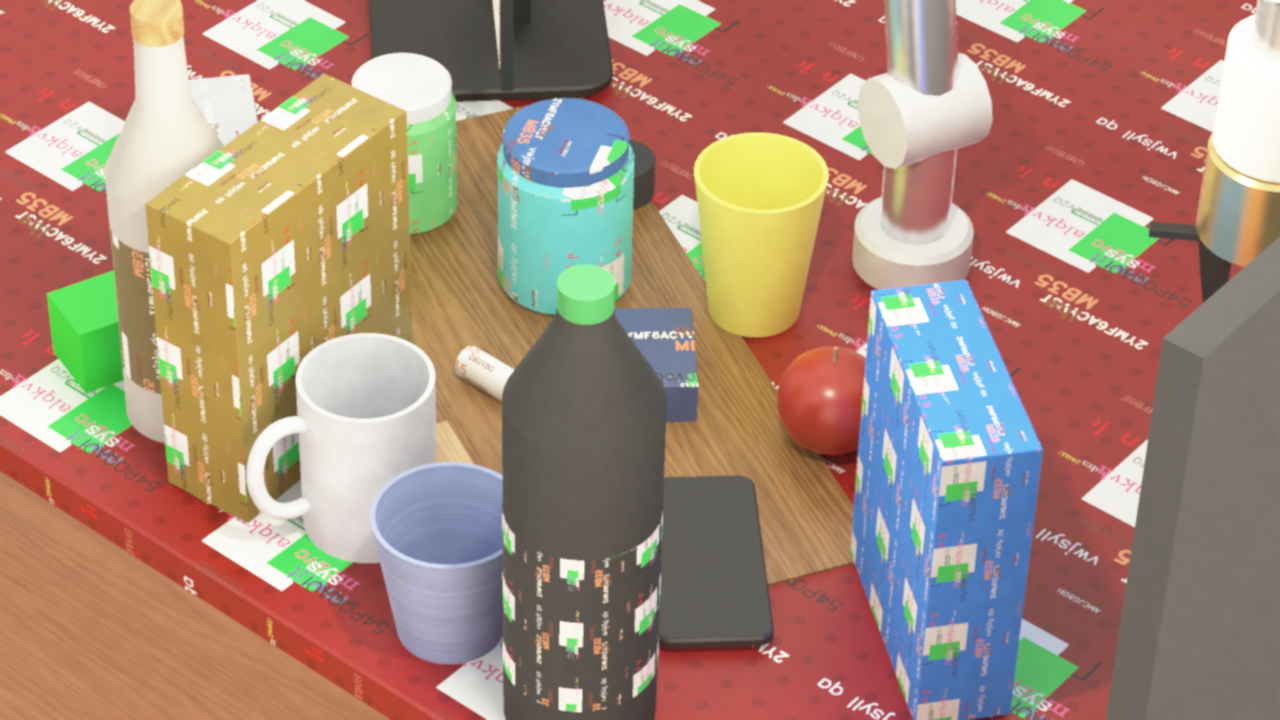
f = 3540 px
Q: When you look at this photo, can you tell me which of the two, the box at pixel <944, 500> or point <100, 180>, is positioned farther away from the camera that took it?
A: Point <100, 180>.
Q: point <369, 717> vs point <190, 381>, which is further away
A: Point <369, 717>.
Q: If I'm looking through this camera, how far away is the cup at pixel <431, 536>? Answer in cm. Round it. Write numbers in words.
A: Two hundred eight centimetres.
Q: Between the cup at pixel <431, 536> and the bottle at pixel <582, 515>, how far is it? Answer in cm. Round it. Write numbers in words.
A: Twenty-two centimetres.
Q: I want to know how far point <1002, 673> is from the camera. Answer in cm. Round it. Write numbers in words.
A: Two hundred one centimetres.
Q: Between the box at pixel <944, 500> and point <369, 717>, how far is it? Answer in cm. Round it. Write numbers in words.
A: One hundred twenty-three centimetres.
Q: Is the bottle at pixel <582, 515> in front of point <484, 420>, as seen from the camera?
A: Yes.
